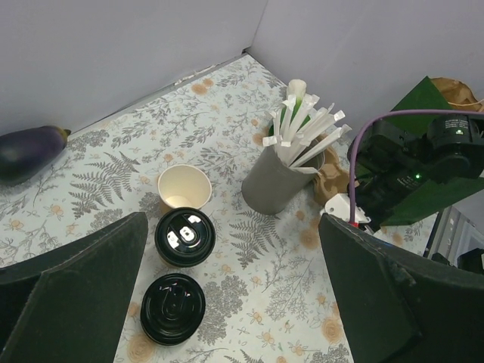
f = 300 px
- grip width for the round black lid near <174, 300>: 0.088 metres.
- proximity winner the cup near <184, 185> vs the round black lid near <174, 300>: The round black lid.
